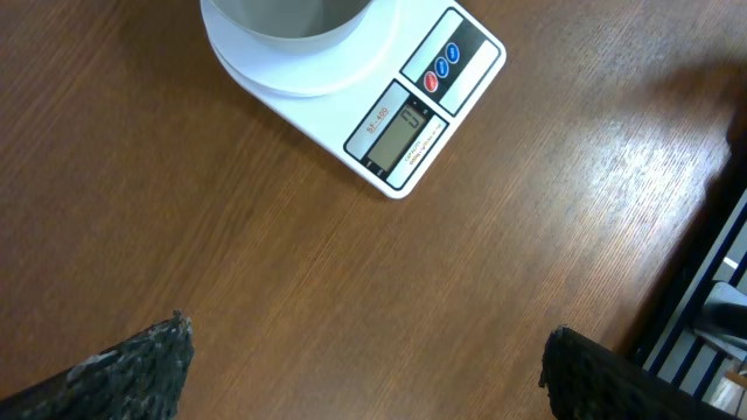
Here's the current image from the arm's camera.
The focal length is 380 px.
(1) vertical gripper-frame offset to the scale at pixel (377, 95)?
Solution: Move 0.024 m up.
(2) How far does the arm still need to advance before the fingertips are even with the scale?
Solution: 0.225 m or so.
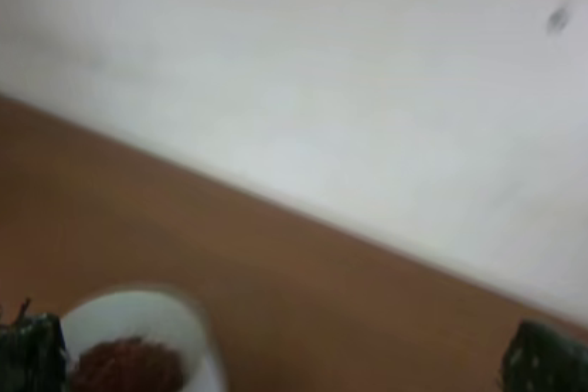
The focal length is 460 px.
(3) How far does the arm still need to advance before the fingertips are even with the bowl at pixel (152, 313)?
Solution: 0.239 m or so.
